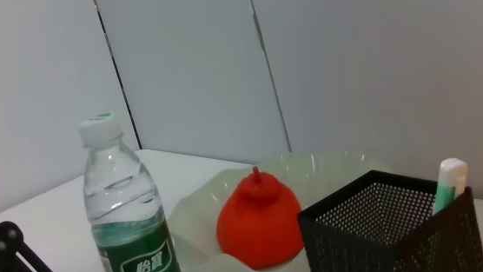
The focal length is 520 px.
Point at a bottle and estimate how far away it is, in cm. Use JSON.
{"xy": [124, 211], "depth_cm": 41.3}
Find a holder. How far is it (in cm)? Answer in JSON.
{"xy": [375, 228], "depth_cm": 35.3}
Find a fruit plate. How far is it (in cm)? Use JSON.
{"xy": [314, 176], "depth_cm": 56.0}
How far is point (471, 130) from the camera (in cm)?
49.1
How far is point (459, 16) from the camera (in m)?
0.468
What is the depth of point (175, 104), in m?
0.867
